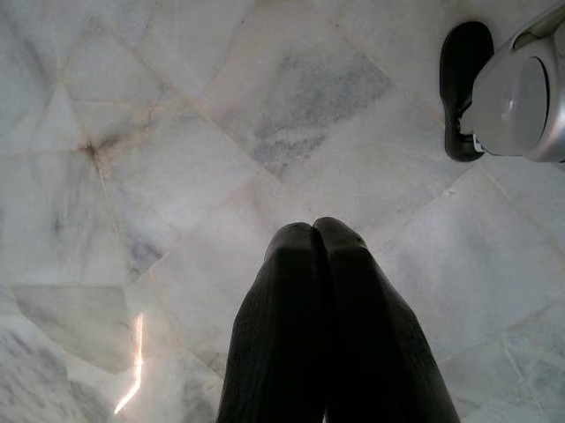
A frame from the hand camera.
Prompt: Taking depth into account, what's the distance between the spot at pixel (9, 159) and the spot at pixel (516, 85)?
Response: 99cm

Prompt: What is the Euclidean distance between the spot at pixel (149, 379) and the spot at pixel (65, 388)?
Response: 30cm

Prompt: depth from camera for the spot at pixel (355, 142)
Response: 62cm

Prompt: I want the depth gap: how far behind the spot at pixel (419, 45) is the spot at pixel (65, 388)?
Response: 46cm

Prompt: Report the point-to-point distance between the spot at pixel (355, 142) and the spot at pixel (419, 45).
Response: 18cm

